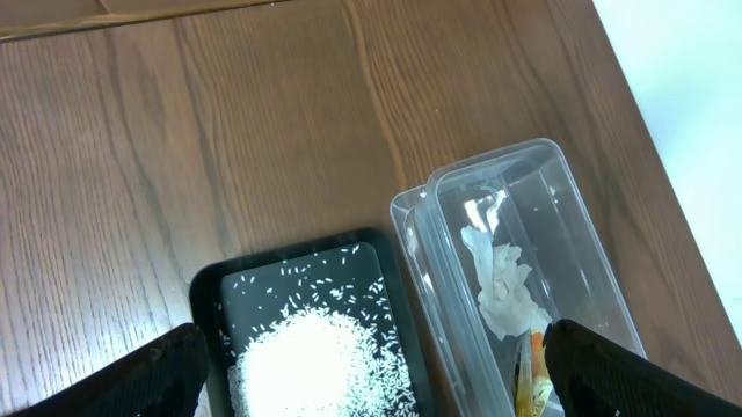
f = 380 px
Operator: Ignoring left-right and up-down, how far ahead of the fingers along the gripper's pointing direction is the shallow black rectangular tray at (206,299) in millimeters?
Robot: 214 mm
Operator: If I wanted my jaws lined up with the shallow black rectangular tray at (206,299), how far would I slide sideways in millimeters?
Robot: left 160 mm
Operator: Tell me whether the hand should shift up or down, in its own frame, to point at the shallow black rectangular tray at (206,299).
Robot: down
